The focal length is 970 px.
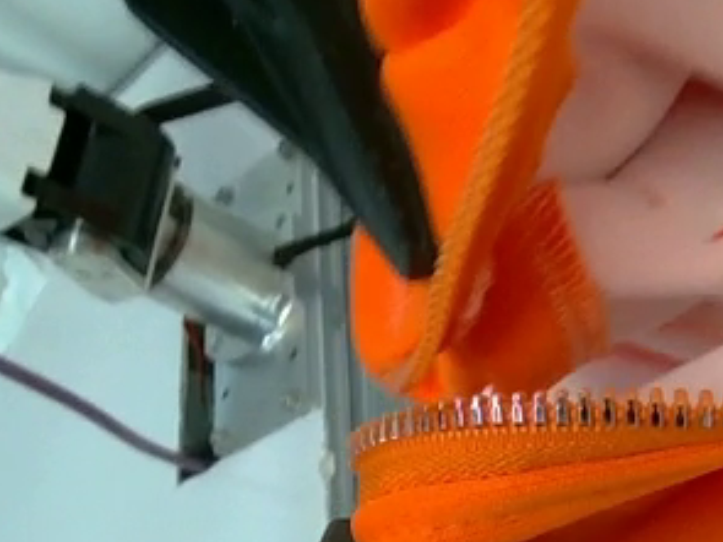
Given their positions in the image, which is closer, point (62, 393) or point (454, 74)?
point (454, 74)

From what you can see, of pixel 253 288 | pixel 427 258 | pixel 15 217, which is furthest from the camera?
pixel 253 288

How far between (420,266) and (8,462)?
699mm

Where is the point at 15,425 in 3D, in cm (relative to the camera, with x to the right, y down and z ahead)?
(-27.8, 12.4, 77.6)

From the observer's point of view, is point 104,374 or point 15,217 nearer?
point 15,217

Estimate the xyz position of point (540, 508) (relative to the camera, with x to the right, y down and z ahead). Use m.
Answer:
(0.020, 0.026, 0.105)

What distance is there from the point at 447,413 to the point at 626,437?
2.0 cm

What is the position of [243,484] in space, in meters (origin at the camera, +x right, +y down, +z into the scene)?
(-0.066, 0.119, 0.532)

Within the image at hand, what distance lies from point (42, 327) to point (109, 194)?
0.357m

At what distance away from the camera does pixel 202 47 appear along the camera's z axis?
16.7 cm

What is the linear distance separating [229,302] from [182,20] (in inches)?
15.43

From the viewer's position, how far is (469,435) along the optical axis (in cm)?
10.7

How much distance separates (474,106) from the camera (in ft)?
0.389

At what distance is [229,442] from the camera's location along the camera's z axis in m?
0.558

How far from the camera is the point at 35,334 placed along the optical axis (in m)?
0.815

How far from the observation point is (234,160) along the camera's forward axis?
2.215 ft

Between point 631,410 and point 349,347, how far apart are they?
0.418 m

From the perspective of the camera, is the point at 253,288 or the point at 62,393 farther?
the point at 62,393

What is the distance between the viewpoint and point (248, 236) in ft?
1.854

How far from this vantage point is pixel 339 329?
53.0 cm

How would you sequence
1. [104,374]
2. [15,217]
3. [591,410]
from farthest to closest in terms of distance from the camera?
[104,374] > [15,217] > [591,410]

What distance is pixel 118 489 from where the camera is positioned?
625mm

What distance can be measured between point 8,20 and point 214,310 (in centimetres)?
45.3
